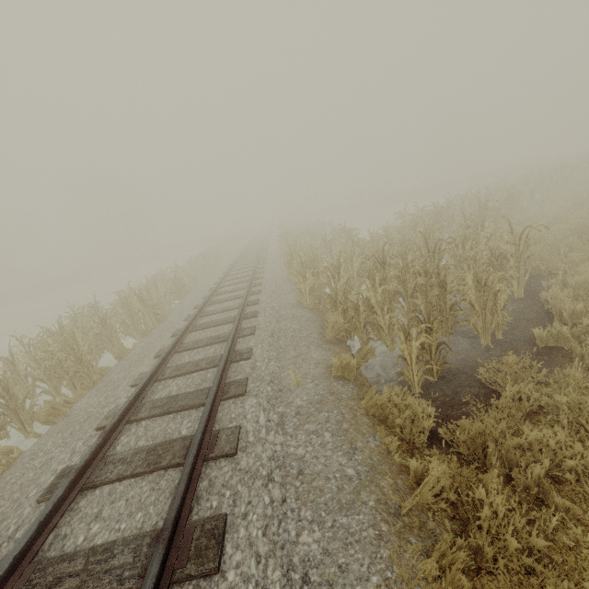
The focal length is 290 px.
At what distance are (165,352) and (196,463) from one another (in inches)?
145

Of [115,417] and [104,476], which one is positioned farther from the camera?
[115,417]

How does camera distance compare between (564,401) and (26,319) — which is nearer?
(564,401)

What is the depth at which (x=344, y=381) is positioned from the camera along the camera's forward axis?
5.05 meters

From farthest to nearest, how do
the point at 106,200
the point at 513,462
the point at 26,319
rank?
1. the point at 106,200
2. the point at 26,319
3. the point at 513,462

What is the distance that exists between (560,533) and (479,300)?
364 centimetres

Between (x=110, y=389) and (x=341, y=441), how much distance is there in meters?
5.35

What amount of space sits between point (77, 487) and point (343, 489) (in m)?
3.22

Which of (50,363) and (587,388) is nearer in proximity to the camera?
(587,388)

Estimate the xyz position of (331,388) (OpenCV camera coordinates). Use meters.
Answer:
(0.60, 1.53, 4.77)

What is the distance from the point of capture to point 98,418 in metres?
5.14

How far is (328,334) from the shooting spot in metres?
6.73

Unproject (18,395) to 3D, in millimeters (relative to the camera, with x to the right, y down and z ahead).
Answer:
(-5937, 2171, 6344)

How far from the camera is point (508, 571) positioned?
2547 millimetres

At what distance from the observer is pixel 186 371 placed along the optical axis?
5.97 metres

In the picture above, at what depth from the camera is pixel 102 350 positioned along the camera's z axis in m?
9.61

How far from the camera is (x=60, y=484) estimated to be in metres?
3.75

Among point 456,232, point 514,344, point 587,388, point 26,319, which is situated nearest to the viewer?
point 587,388

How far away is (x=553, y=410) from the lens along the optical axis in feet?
13.1
